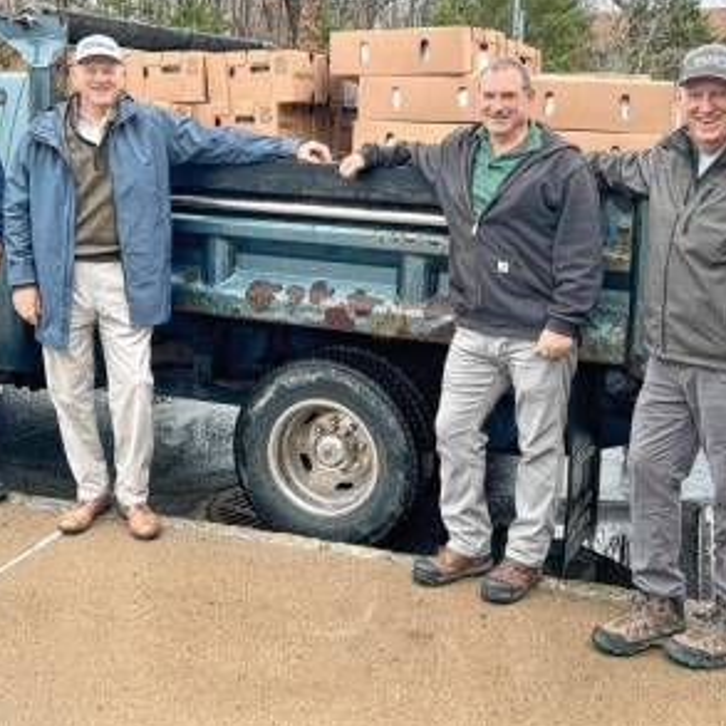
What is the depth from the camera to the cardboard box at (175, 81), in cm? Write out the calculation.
Edge pixels: (144, 77), (207, 77)
True size across the line of sight ≈ 28.7 cm
Size in pixels = 207 − 144 = 63 px
Focal length ≈ 1160 px
Depth = focal length × true size / size in pixels = 1160 × 28.7 / 63 = 528.4 cm
